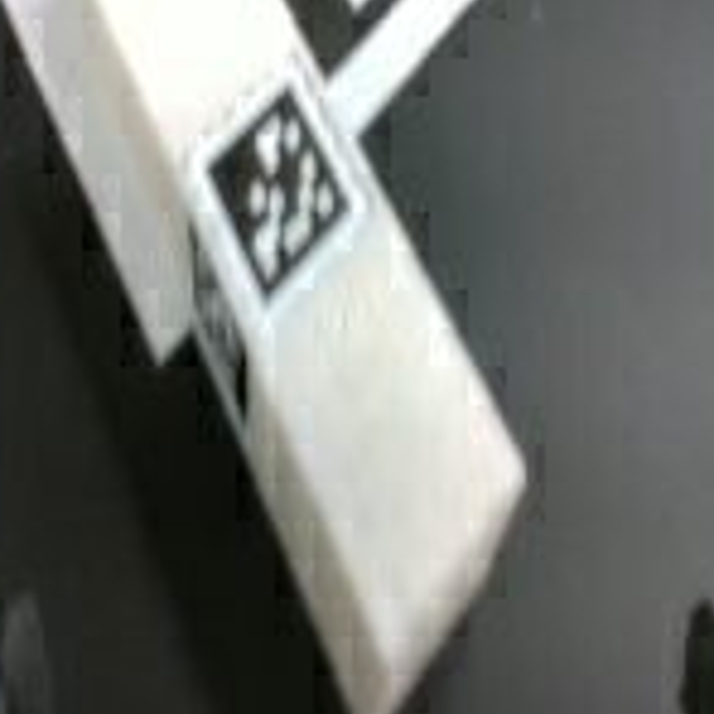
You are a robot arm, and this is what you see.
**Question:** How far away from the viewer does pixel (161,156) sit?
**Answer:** 0.143m

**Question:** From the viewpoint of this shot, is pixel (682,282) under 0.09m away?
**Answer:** nope

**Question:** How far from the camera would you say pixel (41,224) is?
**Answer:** 0.168m

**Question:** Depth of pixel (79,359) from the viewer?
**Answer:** 0.160m

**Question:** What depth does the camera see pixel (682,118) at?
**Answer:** 0.192m

